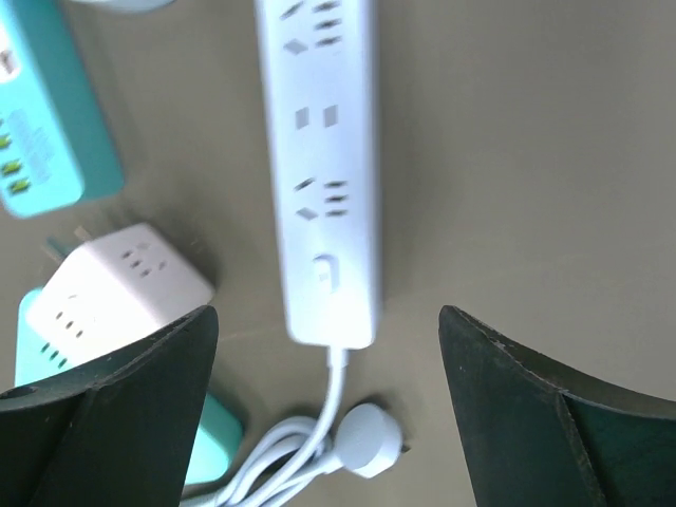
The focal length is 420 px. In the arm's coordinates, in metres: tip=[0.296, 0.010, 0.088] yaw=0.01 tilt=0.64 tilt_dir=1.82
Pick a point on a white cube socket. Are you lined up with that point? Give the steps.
White cube socket: at (121, 285)
Going straight down, the gripper lands at: (346, 276)
Error right in the picture ≈ -0.101 m
Error up in the picture ≈ -0.004 m
Picture right, in the arm's axes = (cos(yaw), sin(yaw)) = (cos(0.01), sin(0.01)) = (1.000, 0.010)
Picture up, in the arm's axes = (-sin(yaw), cos(yaw)) = (-0.010, 1.000)
Move = error right × picture right + error up × picture up = -0.101 × (1.000, 0.010) + (-0.004) × (-0.010, 1.000) = (-0.101, -0.005) m
Goal = tip + move = (0.296, 0.010) + (-0.101, -0.005) = (0.195, 0.005) m
Distance to move = √((-0.101)² + (-0.005)²) = 0.101 m
Lined up (within 0.02 m)? 0.101 ≥ 0.02, so no
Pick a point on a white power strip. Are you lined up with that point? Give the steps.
White power strip: at (317, 158)
Going straight down, the gripper lands at: (346, 276)
Error right in the picture ≈ -0.013 m
Error up in the picture ≈ 0.053 m
Picture right, in the arm's axes = (cos(yaw), sin(yaw)) = (cos(0.01), sin(0.01)) = (1.000, 0.010)
Picture up, in the arm's axes = (-sin(yaw), cos(yaw)) = (-0.010, 1.000)
Move = error right × picture right + error up × picture up = -0.013 × (1.000, 0.010) + 0.053 × (-0.010, 1.000) = (-0.014, 0.053) m
Goal = tip + move = (0.296, 0.010) + (-0.014, 0.053) = (0.282, 0.063) m
Distance to move = √((-0.014)² + 0.053²) = 0.055 m
Lined up (within 0.02 m)? 0.055 ≥ 0.02, so no
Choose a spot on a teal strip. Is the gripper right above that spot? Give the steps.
Teal strip: at (43, 116)
Going straight down, the gripper lands at: (346, 276)
Error right in the picture ≈ -0.145 m
Error up in the picture ≈ 0.072 m
Picture right, in the arm's axes = (cos(yaw), sin(yaw)) = (cos(0.01), sin(0.01)) = (1.000, 0.010)
Picture up, in the arm's axes = (-sin(yaw), cos(yaw)) = (-0.010, 1.000)
Move = error right × picture right + error up × picture up = -0.145 × (1.000, 0.010) + 0.072 × (-0.010, 1.000) = (-0.146, 0.071) m
Goal = tip + move = (0.296, 0.010) + (-0.146, 0.071) = (0.150, 0.081) m
Distance to move = √((-0.146)² + 0.071²) = 0.162 m
Lined up (within 0.02 m)? 0.162 ≥ 0.02, so no
